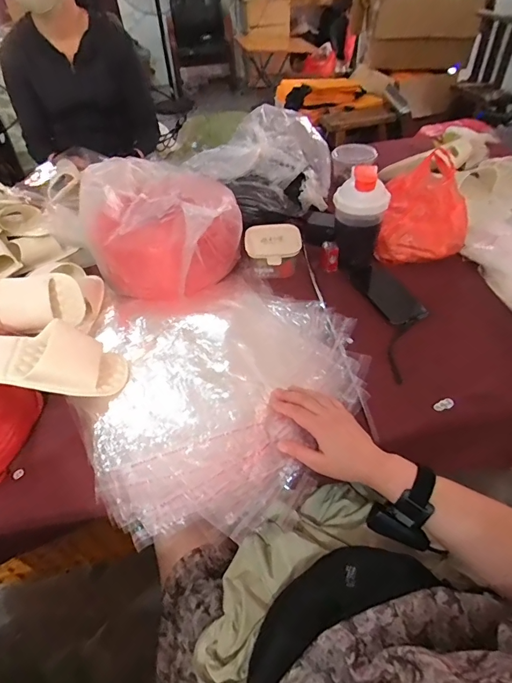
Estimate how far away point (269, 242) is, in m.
0.783
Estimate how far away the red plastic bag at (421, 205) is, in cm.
82.5
